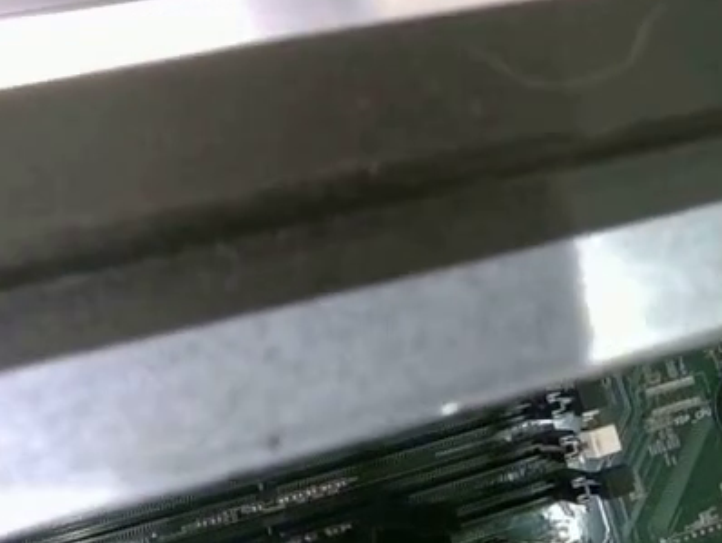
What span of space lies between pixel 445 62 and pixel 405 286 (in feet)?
0.035

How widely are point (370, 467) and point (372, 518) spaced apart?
0.040ft

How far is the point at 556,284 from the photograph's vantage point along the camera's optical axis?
0.113 ft

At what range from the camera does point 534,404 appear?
184 millimetres

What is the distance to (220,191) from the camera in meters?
0.032

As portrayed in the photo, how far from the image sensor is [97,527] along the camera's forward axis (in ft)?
0.550

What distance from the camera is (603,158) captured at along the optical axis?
0.118 feet

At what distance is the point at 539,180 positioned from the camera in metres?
0.035

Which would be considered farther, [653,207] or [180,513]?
[180,513]

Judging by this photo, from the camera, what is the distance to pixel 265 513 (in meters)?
0.174

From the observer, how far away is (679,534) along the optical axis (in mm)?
188

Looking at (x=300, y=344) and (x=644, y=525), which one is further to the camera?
(x=644, y=525)

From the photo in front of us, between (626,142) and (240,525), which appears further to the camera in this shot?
(240,525)

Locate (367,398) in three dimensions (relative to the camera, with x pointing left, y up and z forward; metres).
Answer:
(0.000, -0.006, 0.032)

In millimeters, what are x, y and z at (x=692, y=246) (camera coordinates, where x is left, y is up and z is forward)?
(-17, 1, 36)

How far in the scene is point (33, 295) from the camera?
0.031 metres

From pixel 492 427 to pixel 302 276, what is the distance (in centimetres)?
16.0

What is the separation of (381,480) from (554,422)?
0.046 meters

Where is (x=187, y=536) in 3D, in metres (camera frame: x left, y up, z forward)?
(0.041, -0.063, 0.171)

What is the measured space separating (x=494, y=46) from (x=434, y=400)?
0.017 metres

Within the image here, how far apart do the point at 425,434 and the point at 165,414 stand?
15.7 centimetres
